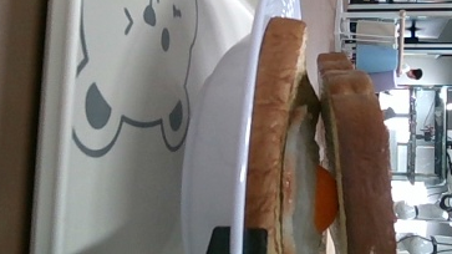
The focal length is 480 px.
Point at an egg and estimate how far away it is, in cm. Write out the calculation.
Location: (324, 198)
Opposite edges: (326, 168), (326, 230)
Span in pixels = 230 − 168 = 62 px
True span ≈ 2.5 cm
Distance = focal length × true span ÷ span in pixels = 480 × 2.5 ÷ 62 = 19.4 cm
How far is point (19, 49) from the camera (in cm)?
13.4
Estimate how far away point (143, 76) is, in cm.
20.2
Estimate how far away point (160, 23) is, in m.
0.217
